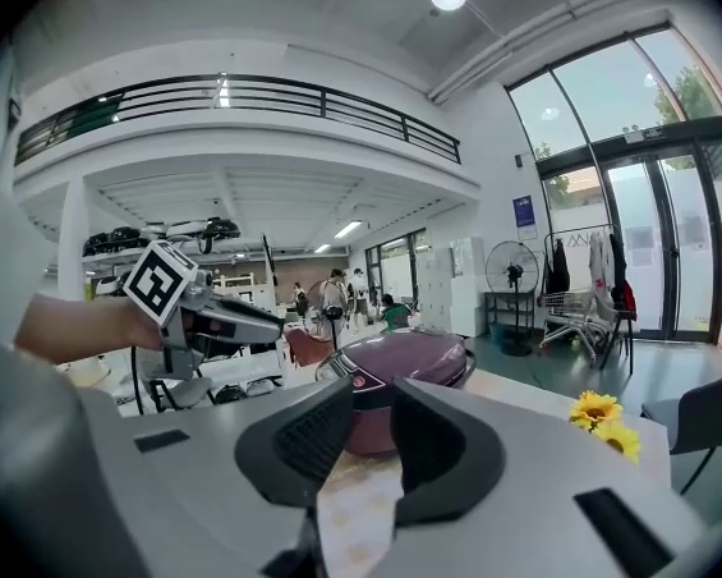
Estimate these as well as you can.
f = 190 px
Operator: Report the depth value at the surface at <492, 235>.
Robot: Its depth is about 9.2 feet.
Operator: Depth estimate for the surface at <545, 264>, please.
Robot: It's roughly 6.8 feet from the lens.
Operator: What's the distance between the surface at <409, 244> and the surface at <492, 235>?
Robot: That's roughly 7.4 feet.
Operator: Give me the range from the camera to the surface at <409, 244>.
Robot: I'd estimate 15.8 feet.
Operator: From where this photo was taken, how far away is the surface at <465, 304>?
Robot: 9.8 feet, roughly.
